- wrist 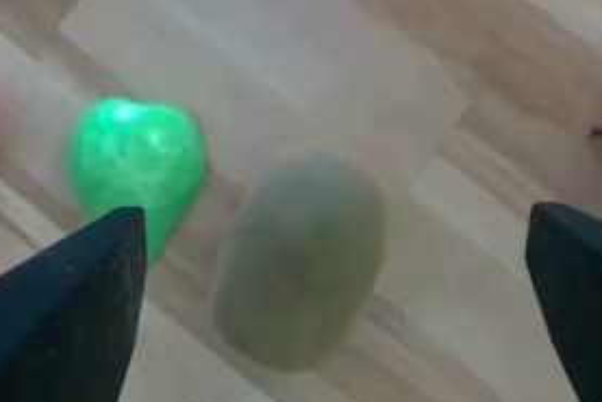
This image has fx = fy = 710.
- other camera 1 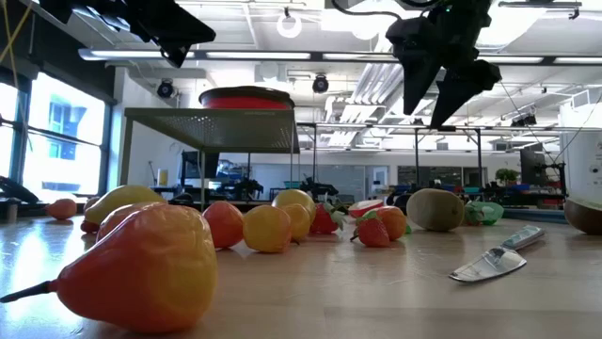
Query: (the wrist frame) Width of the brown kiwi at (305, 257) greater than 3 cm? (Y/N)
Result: Y
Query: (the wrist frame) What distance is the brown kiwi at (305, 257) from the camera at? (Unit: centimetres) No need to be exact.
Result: 21 cm
